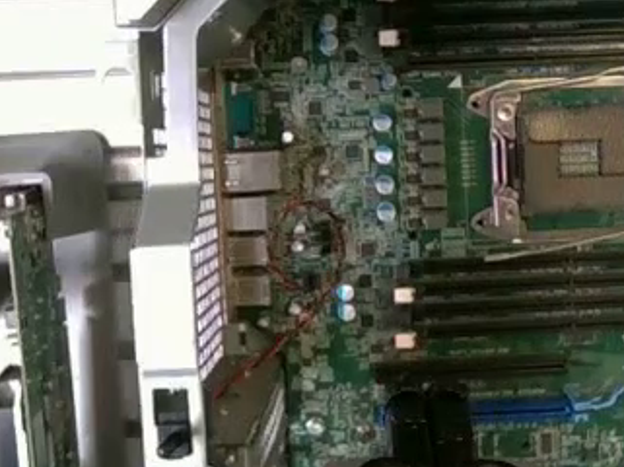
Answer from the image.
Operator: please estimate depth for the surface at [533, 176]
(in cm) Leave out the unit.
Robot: 35.0
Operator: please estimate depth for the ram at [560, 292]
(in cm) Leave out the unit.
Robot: 35.3
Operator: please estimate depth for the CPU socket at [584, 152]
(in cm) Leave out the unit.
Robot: 34.8
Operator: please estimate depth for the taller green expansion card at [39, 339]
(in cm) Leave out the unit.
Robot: 32.9
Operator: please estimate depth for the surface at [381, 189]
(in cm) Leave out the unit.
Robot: 35.2
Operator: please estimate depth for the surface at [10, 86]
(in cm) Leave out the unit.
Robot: 38.1
